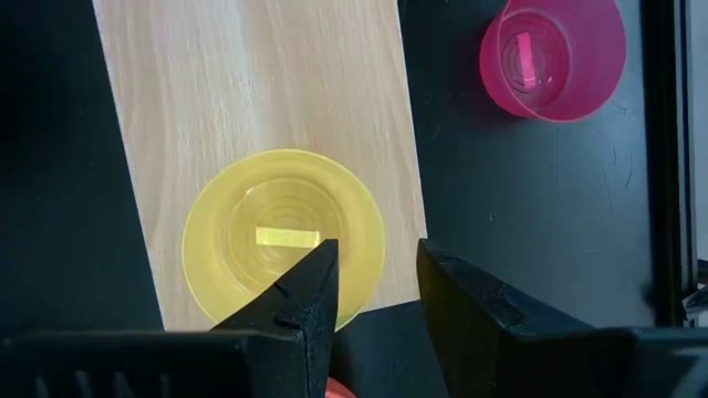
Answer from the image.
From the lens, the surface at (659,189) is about 36.7 centimetres away.
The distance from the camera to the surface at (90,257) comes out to 27.3 centimetres.
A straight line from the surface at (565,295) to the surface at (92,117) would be 44.5 centimetres long.
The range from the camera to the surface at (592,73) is 31.6 centimetres.
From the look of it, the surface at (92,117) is 26.5 centimetres from the camera.
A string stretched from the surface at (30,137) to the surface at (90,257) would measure 9.6 centimetres.
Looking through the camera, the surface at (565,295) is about 35.7 centimetres away.
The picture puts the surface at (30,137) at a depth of 26.0 centimetres.
